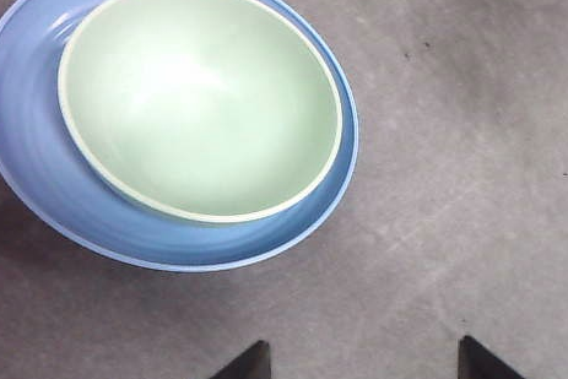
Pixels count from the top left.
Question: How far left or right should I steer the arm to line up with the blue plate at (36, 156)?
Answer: It comes to 159mm left.

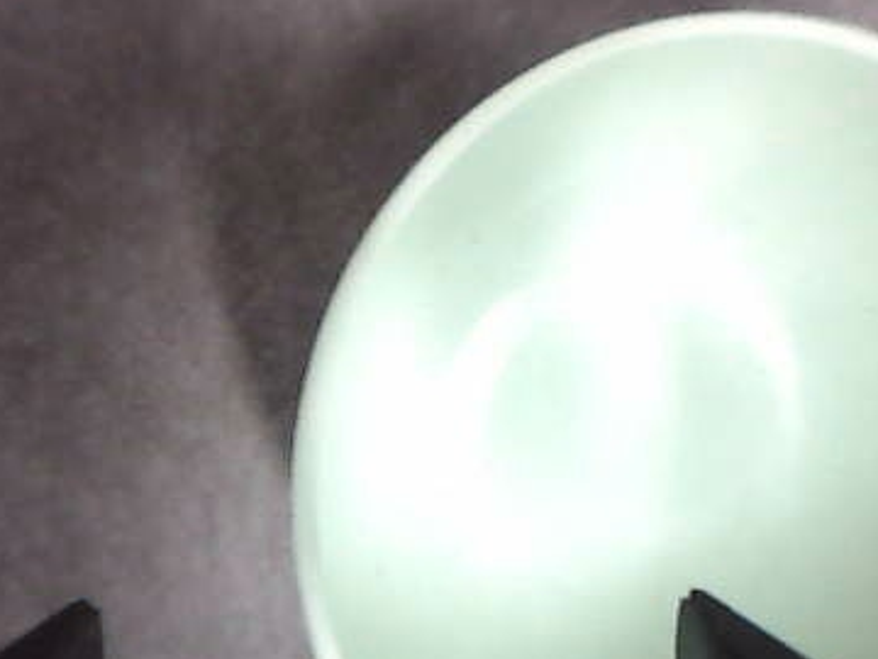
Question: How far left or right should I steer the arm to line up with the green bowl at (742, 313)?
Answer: It comes to 64mm right.

